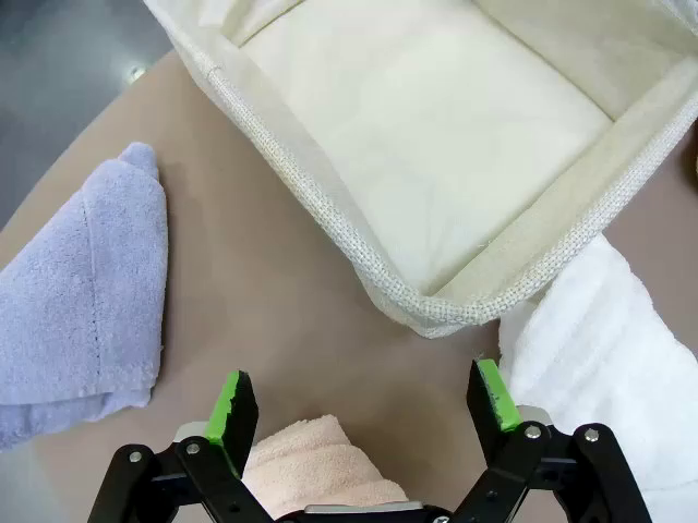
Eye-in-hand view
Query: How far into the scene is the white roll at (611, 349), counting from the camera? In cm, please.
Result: Close to 14.8 cm.
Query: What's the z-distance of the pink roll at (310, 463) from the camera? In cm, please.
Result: It's roughly 18.6 cm from the lens.
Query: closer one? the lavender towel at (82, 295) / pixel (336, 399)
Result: The lavender towel at (82, 295) is closer to the camera.
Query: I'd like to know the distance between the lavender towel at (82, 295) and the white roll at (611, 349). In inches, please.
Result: Looks like 11.0 in.
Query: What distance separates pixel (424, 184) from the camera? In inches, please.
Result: Depth: 9.5 in.
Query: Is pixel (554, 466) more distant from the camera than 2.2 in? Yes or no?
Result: Yes.
